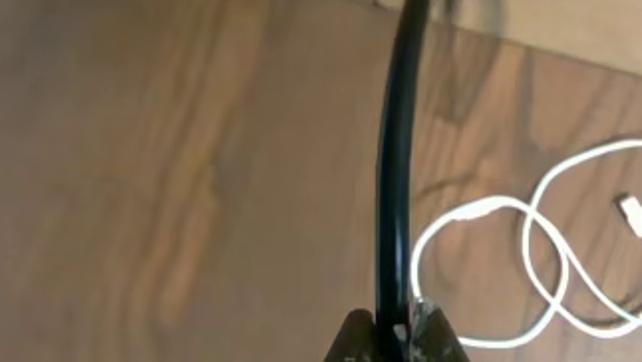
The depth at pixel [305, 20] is 497 mm.
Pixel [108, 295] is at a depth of 477 mm.
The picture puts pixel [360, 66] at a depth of 483 mm.
